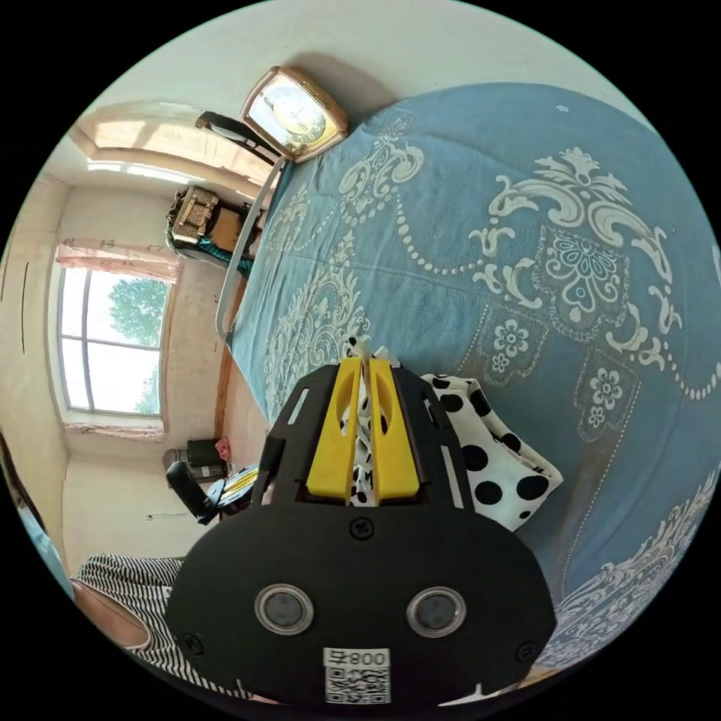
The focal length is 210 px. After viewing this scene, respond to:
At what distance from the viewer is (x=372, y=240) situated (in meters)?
0.441

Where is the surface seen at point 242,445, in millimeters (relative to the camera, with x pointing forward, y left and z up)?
(3276, 2176, -1395)

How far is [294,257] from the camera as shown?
2.302 feet

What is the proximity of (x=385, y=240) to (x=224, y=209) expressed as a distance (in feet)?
10.418

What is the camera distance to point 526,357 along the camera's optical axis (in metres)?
0.232

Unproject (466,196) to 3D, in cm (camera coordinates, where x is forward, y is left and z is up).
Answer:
(28.6, -19.4, 32.1)

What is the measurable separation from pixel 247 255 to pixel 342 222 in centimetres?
280.8

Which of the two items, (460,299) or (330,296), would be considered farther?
(330,296)

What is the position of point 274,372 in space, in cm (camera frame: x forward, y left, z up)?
(70.6, 31.3, -1.4)

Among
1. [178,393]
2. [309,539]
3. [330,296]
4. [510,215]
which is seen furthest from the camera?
[178,393]

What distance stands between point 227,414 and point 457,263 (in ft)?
16.031

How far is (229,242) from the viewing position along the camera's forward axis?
2304 millimetres

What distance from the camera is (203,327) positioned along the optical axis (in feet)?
10.659

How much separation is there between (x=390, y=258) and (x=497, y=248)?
21.7 centimetres

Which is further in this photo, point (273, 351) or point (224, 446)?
point (224, 446)

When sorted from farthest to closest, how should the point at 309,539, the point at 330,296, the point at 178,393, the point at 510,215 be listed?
the point at 178,393 > the point at 330,296 > the point at 510,215 > the point at 309,539

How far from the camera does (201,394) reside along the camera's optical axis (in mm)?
3614

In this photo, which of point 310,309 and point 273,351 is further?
point 273,351

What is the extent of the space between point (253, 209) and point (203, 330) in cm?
340.2

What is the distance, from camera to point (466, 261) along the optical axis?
0.297 m

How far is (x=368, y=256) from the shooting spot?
44.8 centimetres

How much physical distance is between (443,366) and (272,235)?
1.089 metres

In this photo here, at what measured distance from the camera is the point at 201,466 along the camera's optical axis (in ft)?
11.606
